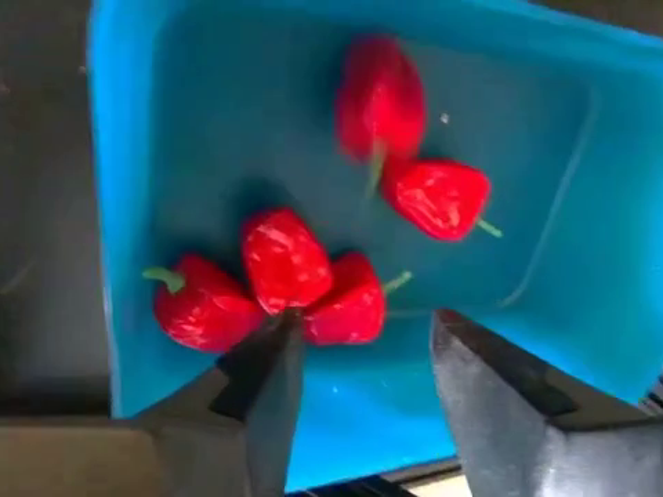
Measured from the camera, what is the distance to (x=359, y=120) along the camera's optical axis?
0.453 feet

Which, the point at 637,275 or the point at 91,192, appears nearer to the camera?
the point at 91,192

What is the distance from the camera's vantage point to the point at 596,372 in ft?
0.590

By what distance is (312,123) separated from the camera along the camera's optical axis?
0.149 meters

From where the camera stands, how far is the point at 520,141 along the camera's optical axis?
17.8cm

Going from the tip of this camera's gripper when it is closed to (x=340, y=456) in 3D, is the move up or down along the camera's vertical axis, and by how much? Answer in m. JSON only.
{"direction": "down", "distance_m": 0.048}

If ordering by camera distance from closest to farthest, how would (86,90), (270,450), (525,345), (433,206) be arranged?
(270,450), (86,90), (433,206), (525,345)

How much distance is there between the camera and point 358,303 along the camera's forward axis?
15.9 cm

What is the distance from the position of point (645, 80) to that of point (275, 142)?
129mm

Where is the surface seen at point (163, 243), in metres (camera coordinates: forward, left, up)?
(0.150, 0.056, 0.002)

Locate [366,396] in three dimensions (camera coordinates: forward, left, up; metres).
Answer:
(0.165, -0.013, -0.055)

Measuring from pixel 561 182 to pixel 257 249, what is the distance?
0.442 feet

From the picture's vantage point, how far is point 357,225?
17.2 cm

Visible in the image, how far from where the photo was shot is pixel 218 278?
0.147 metres

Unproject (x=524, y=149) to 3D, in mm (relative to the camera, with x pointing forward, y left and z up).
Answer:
(181, -78, 40)

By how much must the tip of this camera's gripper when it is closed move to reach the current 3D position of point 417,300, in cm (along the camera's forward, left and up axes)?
(9.0, -2.8, -0.3)

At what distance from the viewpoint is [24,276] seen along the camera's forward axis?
0.143m

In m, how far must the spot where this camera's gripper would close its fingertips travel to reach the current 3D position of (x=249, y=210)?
0.069

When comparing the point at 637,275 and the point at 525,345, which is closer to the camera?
the point at 637,275

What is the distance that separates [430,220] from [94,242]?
0.374 feet

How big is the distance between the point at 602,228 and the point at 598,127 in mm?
40

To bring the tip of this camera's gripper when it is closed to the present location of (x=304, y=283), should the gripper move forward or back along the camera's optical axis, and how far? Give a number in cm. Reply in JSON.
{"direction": "forward", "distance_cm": 4.0}

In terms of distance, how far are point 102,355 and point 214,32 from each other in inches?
4.75

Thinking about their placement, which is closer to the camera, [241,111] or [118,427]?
[118,427]

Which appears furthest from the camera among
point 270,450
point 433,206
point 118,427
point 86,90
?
point 433,206

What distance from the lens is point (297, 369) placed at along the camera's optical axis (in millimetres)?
92
